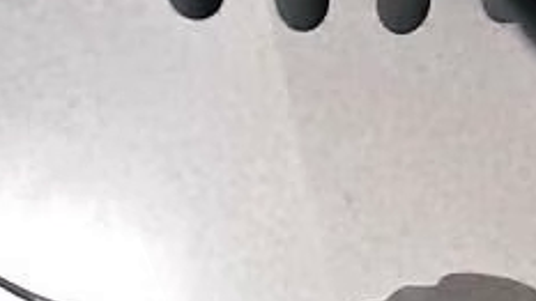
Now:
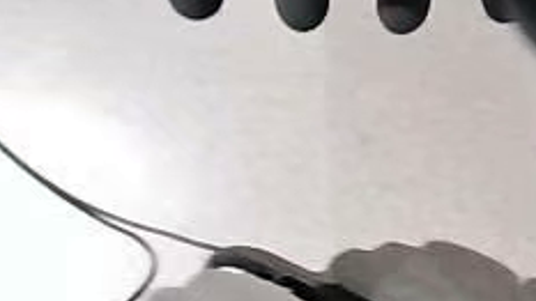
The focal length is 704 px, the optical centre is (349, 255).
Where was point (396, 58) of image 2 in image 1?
[365, 111]
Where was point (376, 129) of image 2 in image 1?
[358, 185]
